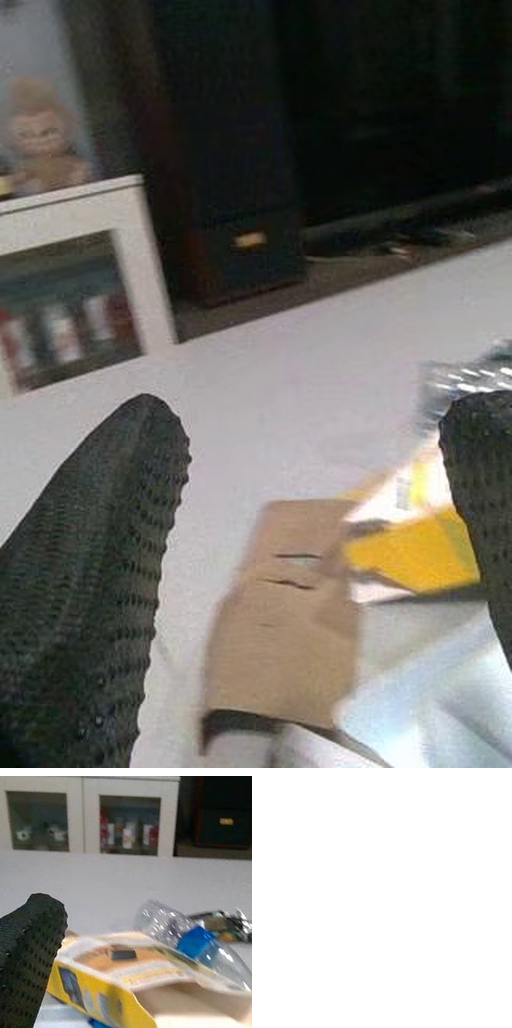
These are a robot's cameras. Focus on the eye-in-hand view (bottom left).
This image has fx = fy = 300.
For this image, determine the depth of point <31, 972>.
A: 41 millimetres
B: 77 millimetres
B
How far into the scene is the yellow carton at <150, 993>, counting from the camera?
A: 65 millimetres
B: 41 millimetres
C: 158 millimetres
D: 101 millimetres
C
In this picture, how far from the camera is the bottle at <191, 936>?
A: 566 millimetres
B: 1160 millimetres
C: 135 millimetres
D: 276 millimetres
D
